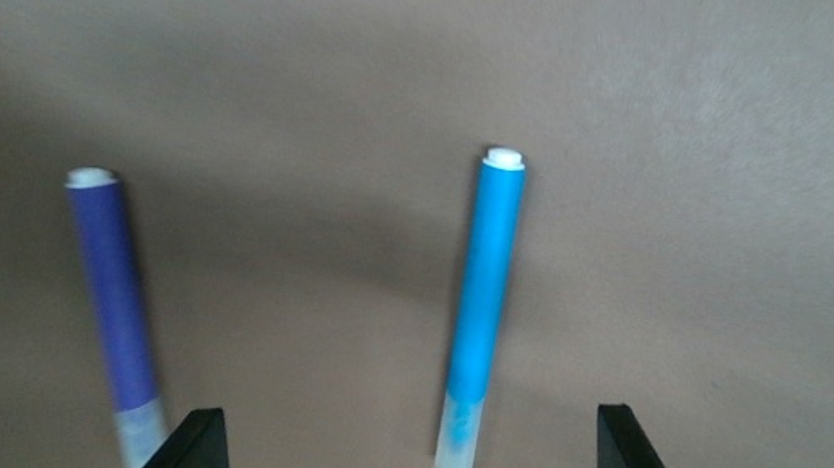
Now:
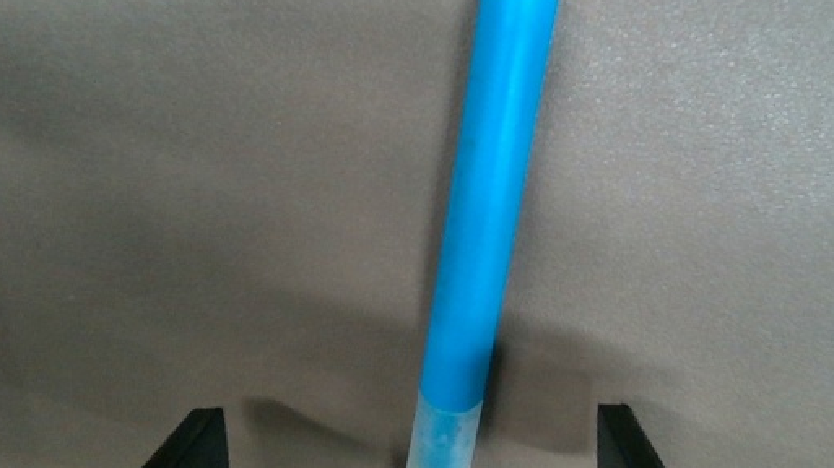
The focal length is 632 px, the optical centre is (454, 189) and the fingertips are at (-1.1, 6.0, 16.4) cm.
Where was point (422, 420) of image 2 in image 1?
[448, 408]
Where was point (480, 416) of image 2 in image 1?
[483, 405]
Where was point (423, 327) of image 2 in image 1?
[448, 353]
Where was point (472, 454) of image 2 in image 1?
[478, 428]
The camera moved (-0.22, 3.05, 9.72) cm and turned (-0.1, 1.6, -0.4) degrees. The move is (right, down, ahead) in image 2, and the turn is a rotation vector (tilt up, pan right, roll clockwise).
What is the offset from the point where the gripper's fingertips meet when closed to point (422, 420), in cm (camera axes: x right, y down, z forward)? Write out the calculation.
Same point in image 1: (448, 408)
Lens distortion: small, but the shift is too small to rely on once the turn is undone
Estimated depth ≈ 14.2 cm
Right of the camera = (x - centre x) * depth / focal length = (422 - 454) * 14.2 / 632 = -0.7 cm
Down from the camera = (y - centre y) * depth / focal length = (420 - 189) * 14.2 / 632 = 5.2 cm
Offset = (right, down, depth) - fingertips = (-0.7, 5.2, 14.2) - (-1.1, 6.0, 16.4) = (0.4, -0.8, -2.2) cm
Between the fingers? yes
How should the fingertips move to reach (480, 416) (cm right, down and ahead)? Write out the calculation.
Same point in image 1: (483, 405)
Lens distortion: small
Without the rotation = (483, 405) rotated by (0.1, -1.6, 0.4) degrees = (464, 404)
Parallax in x = 464 - 480 = -16 px
Pixels from centre = 464 - 454 = 10 px
Depth = (focal length * move right - pixels from centre * move ahead) / parallax = (632 * (-0.22) - 10 * 9.72) / (-16) = (-139.04 - 97.2) / (-16) = -236.24 / (-16) = 14.8 cm
Right of the camera = (x - centre x) * depth / focal length = (480 - 454) * 14.8 / 632 = 0.6 cm
Down from the camera = (y - centre y) * depth / focal length = (416 - 189) * 14.8 / 632 = 5.3 cm
Offset = (right, down, depth) - fingertips = (0.6, 5.3, 14.8) - (-1.1, 6.0, 16.4) = (1.7, -0.7, -1.6) cm
Between the fingers? yes
